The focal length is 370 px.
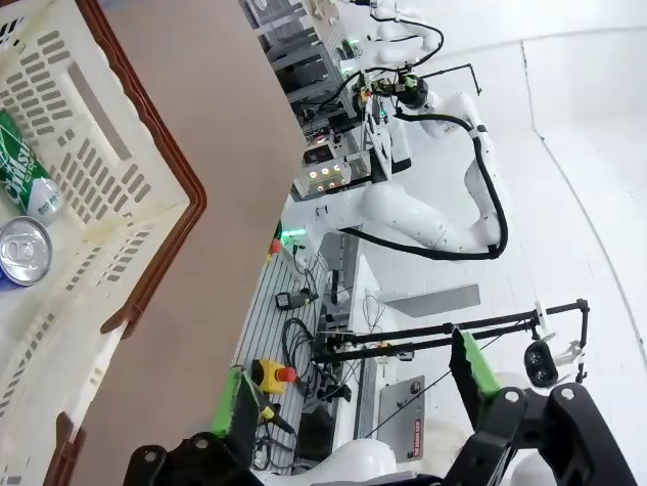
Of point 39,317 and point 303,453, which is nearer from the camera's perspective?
point 39,317

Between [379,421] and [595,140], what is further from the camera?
[595,140]

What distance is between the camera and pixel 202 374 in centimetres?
51.3

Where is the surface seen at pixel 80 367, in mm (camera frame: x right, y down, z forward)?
(-179, 91, 220)

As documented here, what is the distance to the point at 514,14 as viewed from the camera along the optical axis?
3.000m

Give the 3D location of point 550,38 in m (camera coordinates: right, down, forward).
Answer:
(2.426, -2.208, 3.011)

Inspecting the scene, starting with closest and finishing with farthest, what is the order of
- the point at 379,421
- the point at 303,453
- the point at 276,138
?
1. the point at 276,138
2. the point at 303,453
3. the point at 379,421

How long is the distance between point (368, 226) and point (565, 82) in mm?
3793

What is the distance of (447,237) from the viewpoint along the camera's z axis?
97.1 cm

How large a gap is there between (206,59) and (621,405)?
2.823m

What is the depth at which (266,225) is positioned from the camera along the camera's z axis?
2.319ft

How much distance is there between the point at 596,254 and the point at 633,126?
211.2 centimetres

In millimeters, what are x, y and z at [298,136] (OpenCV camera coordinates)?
(-59, -256, 866)

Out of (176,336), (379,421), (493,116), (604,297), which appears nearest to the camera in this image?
(176,336)

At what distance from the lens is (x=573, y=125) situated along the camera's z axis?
3.561 m

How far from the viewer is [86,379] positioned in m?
0.206

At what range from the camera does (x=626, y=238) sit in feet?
8.405

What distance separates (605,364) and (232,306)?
8.683ft

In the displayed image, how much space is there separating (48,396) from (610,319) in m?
3.146

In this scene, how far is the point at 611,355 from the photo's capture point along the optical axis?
1994 mm

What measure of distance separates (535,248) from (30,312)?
11.059 ft

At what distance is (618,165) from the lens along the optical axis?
3.138 metres

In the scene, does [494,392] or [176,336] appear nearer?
[494,392]
